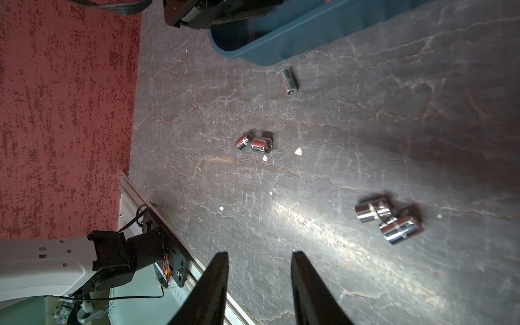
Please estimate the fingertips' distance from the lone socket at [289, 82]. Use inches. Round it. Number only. 7
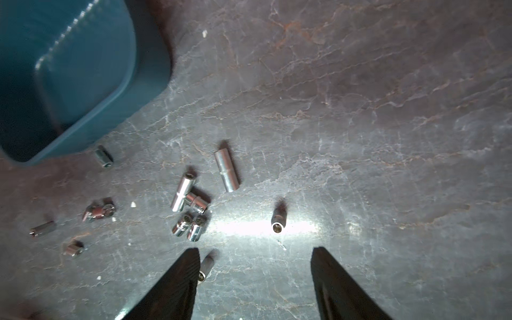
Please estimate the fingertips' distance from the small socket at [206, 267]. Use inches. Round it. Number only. 7
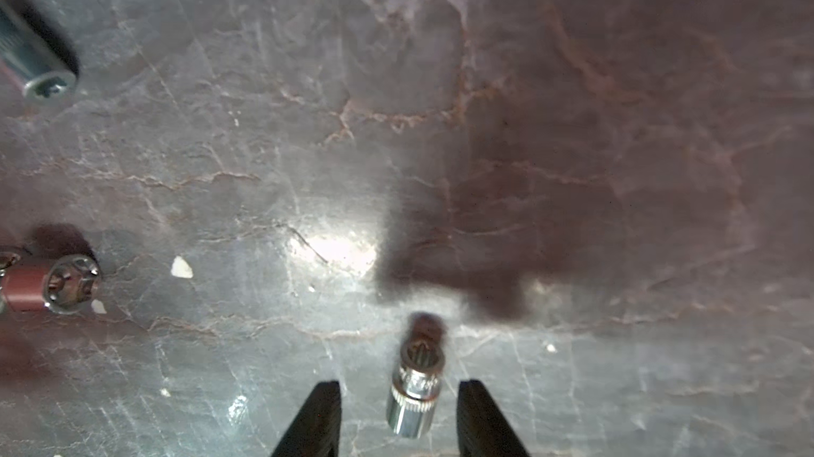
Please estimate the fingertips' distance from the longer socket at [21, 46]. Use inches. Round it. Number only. 5
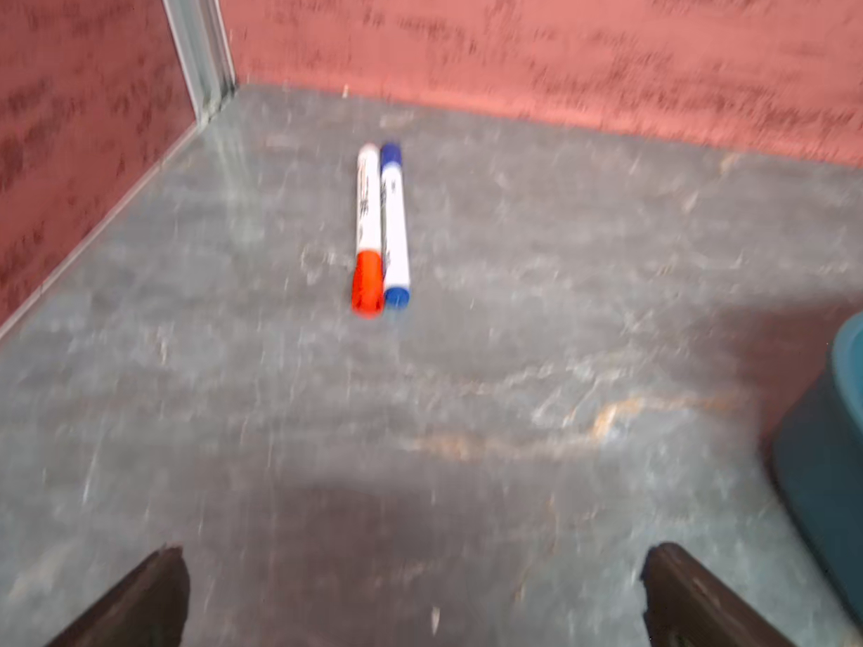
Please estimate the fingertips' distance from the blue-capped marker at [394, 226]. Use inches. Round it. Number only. 9
